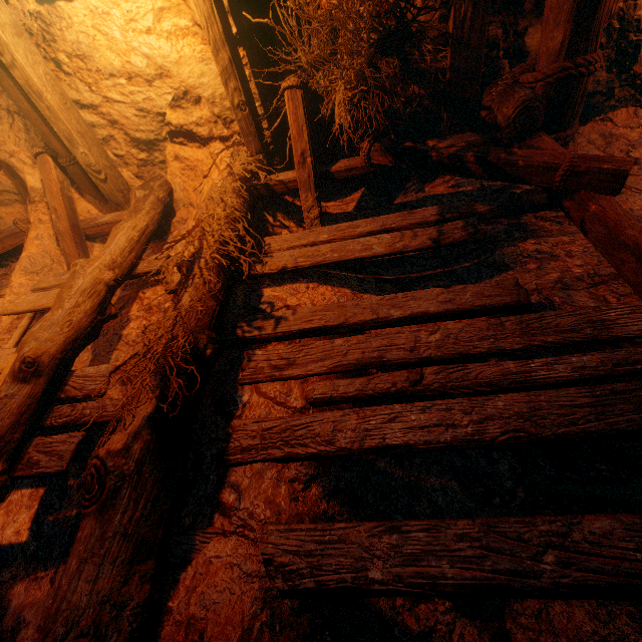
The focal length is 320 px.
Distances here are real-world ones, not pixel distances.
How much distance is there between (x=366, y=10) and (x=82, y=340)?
10.9 ft

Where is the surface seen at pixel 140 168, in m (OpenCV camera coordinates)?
(-2.08, -1.76, 3.70)

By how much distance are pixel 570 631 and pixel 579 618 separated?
7 cm

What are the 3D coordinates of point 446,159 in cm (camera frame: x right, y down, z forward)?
(97, -124, 247)

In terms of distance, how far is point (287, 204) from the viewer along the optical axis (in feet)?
11.4

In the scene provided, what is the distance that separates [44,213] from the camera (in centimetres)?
346

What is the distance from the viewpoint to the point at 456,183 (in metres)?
3.58

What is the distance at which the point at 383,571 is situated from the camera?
49.4 inches

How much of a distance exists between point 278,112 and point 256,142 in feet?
1.10

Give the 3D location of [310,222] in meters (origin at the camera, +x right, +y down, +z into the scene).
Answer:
(-0.10, -0.93, 3.03)

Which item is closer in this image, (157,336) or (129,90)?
(157,336)

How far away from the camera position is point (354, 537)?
1.35 meters

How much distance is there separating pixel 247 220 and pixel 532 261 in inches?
94.4

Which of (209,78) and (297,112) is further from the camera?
(209,78)

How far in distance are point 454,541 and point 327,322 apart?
4.35 ft

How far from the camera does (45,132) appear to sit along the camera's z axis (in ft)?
10.4

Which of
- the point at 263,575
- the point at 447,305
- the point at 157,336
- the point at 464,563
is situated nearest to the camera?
the point at 464,563

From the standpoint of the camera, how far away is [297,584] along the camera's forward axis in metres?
1.29

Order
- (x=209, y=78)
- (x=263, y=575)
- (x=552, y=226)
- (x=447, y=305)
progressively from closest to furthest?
(x=263, y=575) < (x=447, y=305) < (x=552, y=226) < (x=209, y=78)

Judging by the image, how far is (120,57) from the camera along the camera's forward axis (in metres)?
2.90

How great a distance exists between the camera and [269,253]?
2.86 m

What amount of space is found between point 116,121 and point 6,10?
967 millimetres

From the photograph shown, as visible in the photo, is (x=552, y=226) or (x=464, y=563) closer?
(x=464, y=563)
